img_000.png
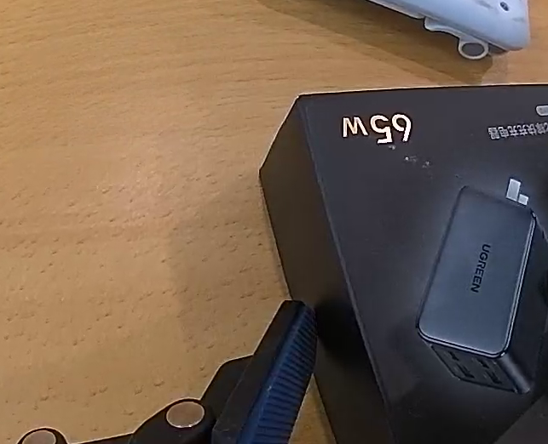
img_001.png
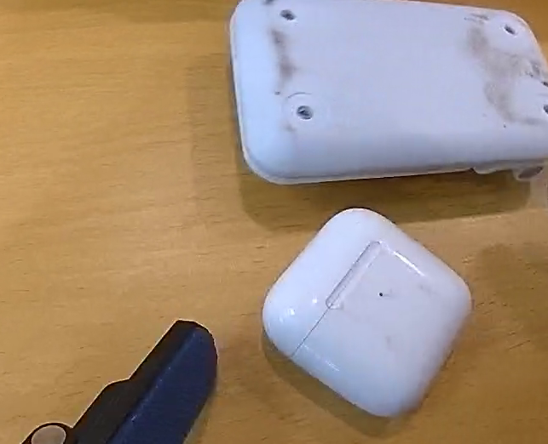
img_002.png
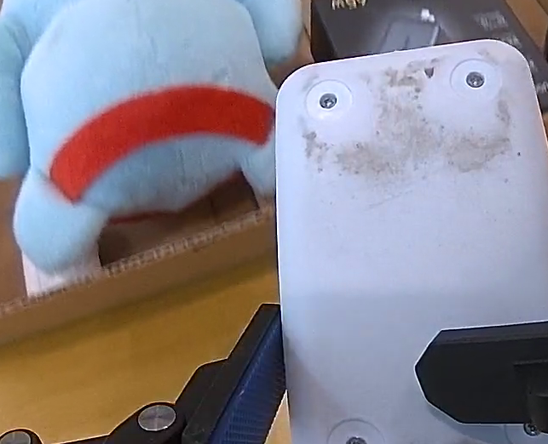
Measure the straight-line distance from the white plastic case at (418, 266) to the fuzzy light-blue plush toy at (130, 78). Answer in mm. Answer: about 145 mm
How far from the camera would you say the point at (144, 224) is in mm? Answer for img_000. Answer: about 143 mm
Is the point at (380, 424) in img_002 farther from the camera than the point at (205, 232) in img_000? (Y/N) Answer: N
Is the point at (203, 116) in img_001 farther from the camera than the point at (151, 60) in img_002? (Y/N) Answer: N
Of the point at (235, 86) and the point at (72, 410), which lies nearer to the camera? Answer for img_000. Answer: the point at (72, 410)
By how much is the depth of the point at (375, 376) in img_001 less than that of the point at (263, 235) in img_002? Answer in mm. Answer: 105 mm
